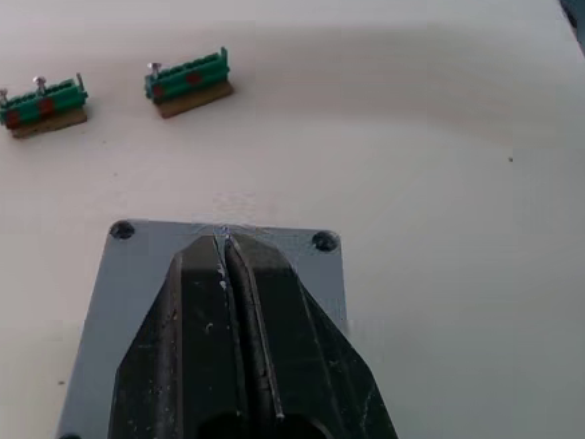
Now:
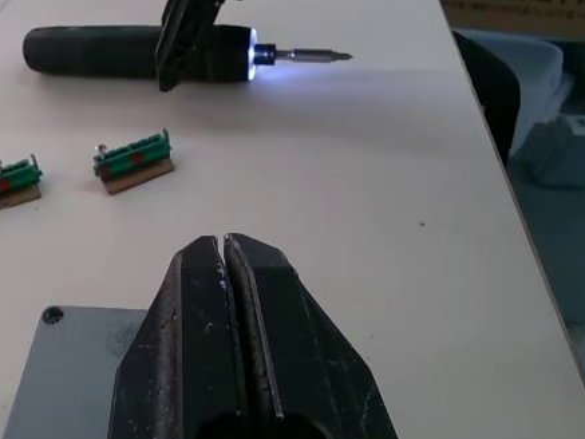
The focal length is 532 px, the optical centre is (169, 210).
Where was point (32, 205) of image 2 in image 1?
[79, 129]
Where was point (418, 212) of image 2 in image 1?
[510, 141]
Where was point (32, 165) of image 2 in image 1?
[78, 85]
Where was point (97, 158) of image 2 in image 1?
[149, 78]
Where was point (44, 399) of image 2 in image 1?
[122, 321]
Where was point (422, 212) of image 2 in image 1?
[515, 141]
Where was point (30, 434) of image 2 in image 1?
[107, 359]
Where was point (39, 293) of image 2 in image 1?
[90, 220]
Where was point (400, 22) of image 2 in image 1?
out of view
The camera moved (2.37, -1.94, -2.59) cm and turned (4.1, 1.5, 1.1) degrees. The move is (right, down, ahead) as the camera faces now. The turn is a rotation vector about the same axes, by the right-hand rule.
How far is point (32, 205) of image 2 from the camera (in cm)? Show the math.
Match in image 1: (79, 129)
Lens distortion: small
With the camera's turn undone = (79, 129) rotated by (-4.1, -1.5, -1.1) degrees = (64, 169)
Shift in y = 169 - 205 = -36 px
Pixels from centre = 169 - 210 = -41 px
Depth = (focal length × move down - pixels from centre × move ahead) / shift = (532 × (-1.94) - (-41) × (-2.59)) / (-36) = (-1032.08 - 106.19) / (-36) = -1138.27 / (-36) = 31.6 cm
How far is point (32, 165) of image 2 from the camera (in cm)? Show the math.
Match in image 1: (78, 85)
Lens distortion: small
With the camera's turn undone = (78, 85) rotated by (-4.1, -1.5, -1.1) degrees = (63, 126)
Shift in y = 126 - 165 = -39 px
Pixels from centre = 126 - 210 = -84 px
Depth = (focal length × move down - pixels from centre × move ahead) / shift = (532 × (-1.94) - (-84) × (-2.59)) / (-39) = (-1032.08 - 217.56) / (-39) = -1249.64 / (-39) = 32.0 cm
